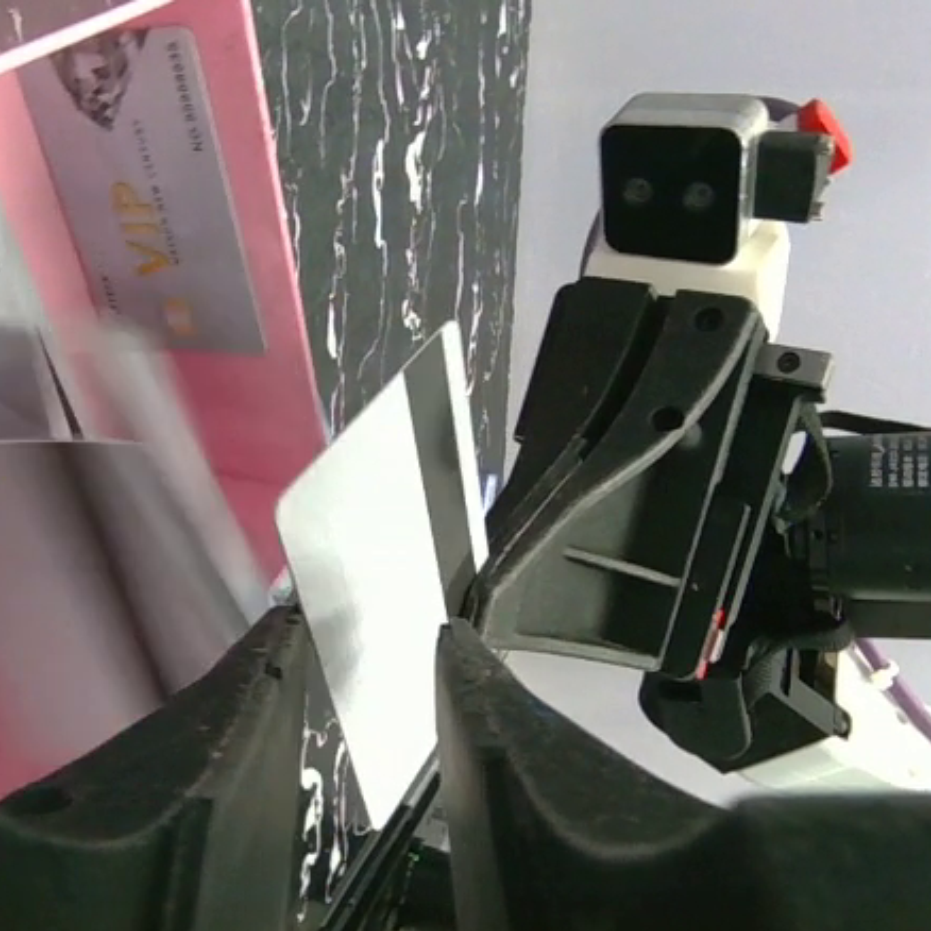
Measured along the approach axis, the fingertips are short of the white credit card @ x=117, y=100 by 14 centimetres.
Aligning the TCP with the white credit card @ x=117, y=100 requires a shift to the left.
